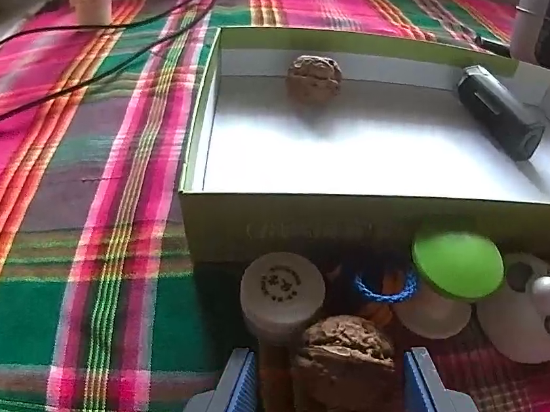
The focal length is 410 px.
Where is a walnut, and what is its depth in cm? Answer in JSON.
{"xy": [345, 359], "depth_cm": 11.0}
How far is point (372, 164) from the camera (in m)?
0.20
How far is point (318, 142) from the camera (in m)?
0.20
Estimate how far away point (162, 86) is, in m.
0.22
